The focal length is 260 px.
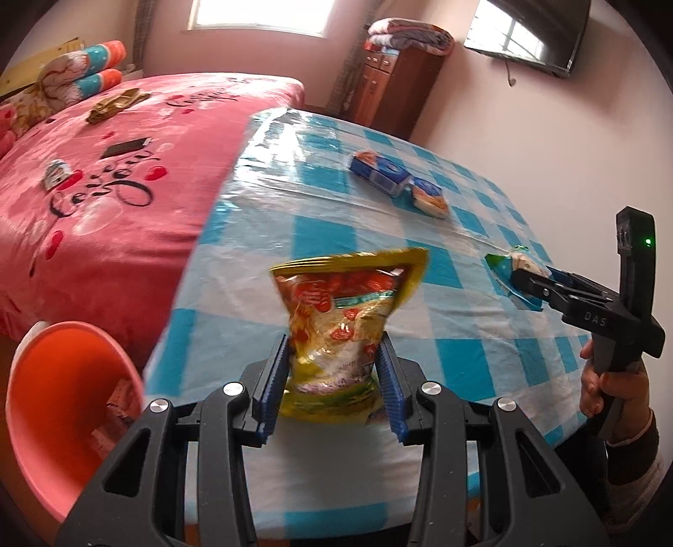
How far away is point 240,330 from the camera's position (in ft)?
0.478

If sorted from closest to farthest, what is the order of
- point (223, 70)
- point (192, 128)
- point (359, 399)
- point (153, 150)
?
point (359, 399), point (153, 150), point (192, 128), point (223, 70)

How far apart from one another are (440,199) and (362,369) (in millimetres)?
290

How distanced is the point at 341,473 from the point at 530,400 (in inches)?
7.72

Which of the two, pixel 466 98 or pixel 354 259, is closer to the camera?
pixel 354 259

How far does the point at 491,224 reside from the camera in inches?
14.74

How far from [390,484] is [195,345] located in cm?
13.9

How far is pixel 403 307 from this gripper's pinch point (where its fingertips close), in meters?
0.087

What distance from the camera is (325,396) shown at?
0.100m

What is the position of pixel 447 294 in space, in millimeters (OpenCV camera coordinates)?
(107, 19, 224)

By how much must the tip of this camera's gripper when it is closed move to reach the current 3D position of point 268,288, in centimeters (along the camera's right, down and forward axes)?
(-4.3, -2.6, 4.1)

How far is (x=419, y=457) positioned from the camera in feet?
0.403

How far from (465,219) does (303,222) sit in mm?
255

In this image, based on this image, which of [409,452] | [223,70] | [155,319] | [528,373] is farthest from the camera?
[223,70]

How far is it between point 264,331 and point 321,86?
279.3 centimetres

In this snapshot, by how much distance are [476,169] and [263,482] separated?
125.4 centimetres

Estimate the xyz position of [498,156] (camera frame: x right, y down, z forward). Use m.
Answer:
(0.690, -0.490, 0.826)

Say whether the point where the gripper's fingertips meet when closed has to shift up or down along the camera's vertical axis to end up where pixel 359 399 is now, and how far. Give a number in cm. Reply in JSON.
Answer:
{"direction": "down", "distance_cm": 1.9}

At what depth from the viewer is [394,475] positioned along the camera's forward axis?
113 mm

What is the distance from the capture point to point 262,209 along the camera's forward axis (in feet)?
0.721

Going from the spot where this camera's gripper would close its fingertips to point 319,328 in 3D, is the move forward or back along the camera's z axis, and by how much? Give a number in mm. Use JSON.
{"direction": "back", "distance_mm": 26}

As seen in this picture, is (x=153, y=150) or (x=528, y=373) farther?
(x=153, y=150)

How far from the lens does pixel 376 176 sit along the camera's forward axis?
297 mm

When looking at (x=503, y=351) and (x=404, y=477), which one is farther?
(x=503, y=351)

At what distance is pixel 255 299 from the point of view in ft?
0.533

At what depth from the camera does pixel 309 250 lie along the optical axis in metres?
0.205

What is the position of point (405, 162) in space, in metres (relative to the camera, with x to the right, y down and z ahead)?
(0.128, -0.199, 0.413)
